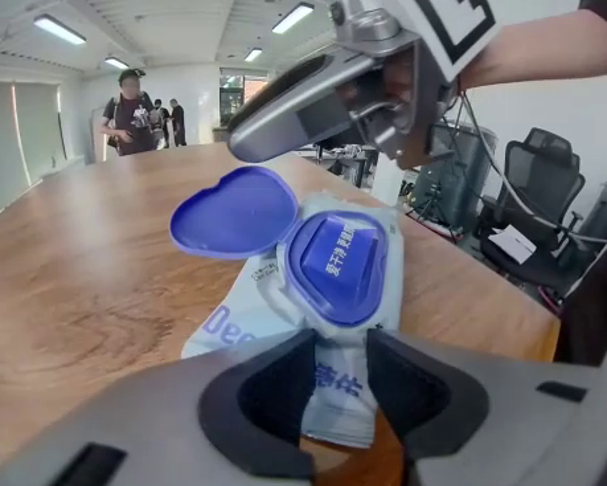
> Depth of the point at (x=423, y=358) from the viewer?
Depth: 6.6 cm.
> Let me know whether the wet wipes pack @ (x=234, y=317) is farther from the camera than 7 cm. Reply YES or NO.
YES
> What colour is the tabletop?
The tabletop is brown.
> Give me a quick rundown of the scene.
A soft pack with its blue flip lid open lies on a wooden table, with gripper jaws in the foreground and another gripper-like device reaching in from above. A few people stand at the far end of the room under ceiling lights.
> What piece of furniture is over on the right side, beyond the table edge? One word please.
Chair
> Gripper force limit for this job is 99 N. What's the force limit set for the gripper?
The gripper force limit is 99 N.
